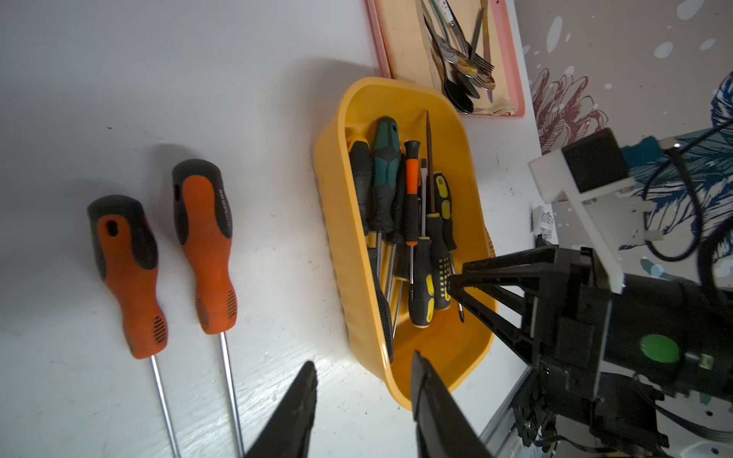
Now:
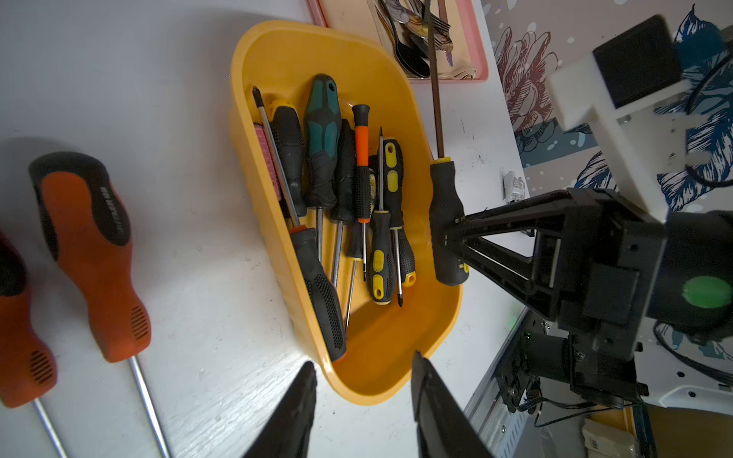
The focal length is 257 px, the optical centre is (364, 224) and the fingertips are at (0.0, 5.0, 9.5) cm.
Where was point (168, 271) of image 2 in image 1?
[249, 264]
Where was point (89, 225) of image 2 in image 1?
[211, 220]
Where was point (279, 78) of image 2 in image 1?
[357, 118]
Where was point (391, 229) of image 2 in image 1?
[433, 254]
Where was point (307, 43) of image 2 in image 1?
[384, 88]
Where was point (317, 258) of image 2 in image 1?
[376, 274]
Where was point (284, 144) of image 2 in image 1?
[357, 173]
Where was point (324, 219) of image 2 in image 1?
[381, 241]
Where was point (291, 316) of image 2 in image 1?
[346, 320]
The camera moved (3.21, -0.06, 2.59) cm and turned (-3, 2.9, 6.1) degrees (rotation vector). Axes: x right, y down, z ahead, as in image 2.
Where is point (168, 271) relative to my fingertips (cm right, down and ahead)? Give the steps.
In image 1: (249, 264)
Lens distortion: small
Corrected for the turn = (249, 264) rotated by (3, -2.9, -6.1) degrees = (238, 264)
Disparity in x = 238 - 168 = 70 px
Pixels from centre = 238 - 364 = -126 px
Depth = (focal length · move right - pixels from centre · move ahead) / disparity = (257 · 3.21 - (-126) · 2.59) / 70 = (824.97 - (-326.34)) / 70 = 1151.31 / 70 = 16.4 cm
Right of the camera ≈ -12.6 cm
Down from the camera ≈ 2.8 cm
Offset = (right, down, depth) - fingertips = (-12.6, 2.8, 16.4) - (0.0, 5.0, 9.5) = (-12.6, -2.2, 6.9) cm
Between the fingers? no
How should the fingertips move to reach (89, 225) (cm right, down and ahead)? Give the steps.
In image 1: (211, 220)
Lens distortion: small
Corrected for the turn = (211, 220) rotated by (3, -2.9, -6.1) degrees = (192, 224)
Disparity in x = 192 - 89 = 103 px
Pixels from centre = 192 - 364 = -172 px
Depth = (focal length · move right - pixels from centre · move ahead) / disparity = (257 · 3.21 - (-172) · 2.59) / 103 = (824.97 - (-445.48)) / 103 = 1270.45 / 103 = 12.3 cm
Right of the camera = (x - centre x) · depth / focal length = (89 - 364) · 12.3 / 257 = -13.2 cm
Down from the camera = (y - centre y) · depth / focal length = (225 - 224) · 12.3 / 257 = 0.0 cm
Offset = (right, down, depth) - fingertips = (-13.2, 0.0, 12.3) - (0.0, 5.0, 9.5) = (-13.2, -5.0, 2.8) cm
Between the fingers? no
